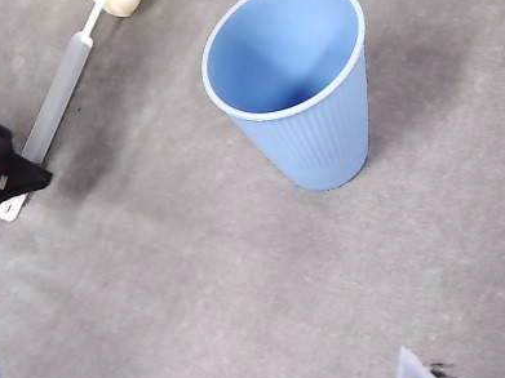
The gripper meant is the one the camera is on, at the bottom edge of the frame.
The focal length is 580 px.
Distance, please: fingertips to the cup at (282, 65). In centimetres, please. 26.8
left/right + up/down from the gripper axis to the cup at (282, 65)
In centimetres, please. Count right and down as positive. (4.7, -5.5)
